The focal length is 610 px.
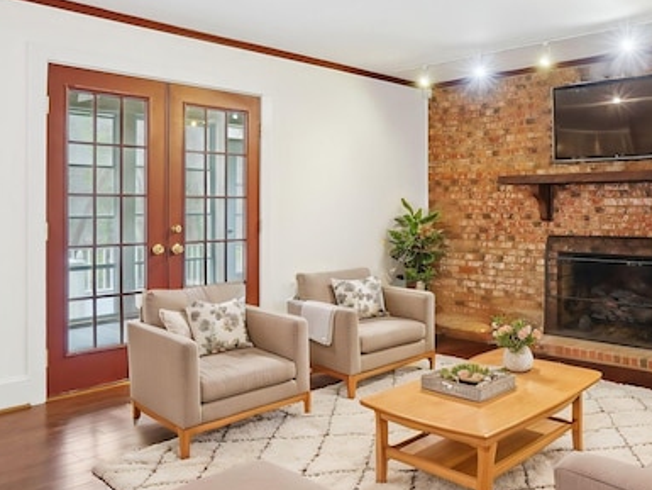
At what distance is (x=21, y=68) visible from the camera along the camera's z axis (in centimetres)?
411

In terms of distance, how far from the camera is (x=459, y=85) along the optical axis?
20.7 ft

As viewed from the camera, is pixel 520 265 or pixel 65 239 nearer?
pixel 65 239

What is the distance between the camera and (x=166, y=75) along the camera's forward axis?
469 cm

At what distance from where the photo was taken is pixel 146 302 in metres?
3.84

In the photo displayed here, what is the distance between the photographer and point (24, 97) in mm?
4133

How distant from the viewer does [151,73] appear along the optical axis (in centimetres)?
461

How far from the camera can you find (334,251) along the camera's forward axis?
5.87 meters

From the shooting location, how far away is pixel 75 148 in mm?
4416

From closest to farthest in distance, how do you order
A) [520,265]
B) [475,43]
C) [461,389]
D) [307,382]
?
[461,389] → [307,382] → [475,43] → [520,265]

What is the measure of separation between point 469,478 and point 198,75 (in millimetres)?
3618

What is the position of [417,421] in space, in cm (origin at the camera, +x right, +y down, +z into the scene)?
(41, 78, 270)

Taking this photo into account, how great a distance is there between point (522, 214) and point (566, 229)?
1.59 ft

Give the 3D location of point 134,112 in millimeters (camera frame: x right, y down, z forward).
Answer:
(-1380, -972, 4644)

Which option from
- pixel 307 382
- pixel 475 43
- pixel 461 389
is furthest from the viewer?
pixel 475 43

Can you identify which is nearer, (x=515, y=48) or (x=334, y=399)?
(x=334, y=399)

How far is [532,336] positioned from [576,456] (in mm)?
1585

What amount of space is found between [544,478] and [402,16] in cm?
316

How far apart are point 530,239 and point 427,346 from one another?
173 cm

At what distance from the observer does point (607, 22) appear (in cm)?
426

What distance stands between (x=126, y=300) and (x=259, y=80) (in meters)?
2.07

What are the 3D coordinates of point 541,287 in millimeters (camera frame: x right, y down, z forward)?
(2074, 409, 5688)

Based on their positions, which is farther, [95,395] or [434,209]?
[434,209]
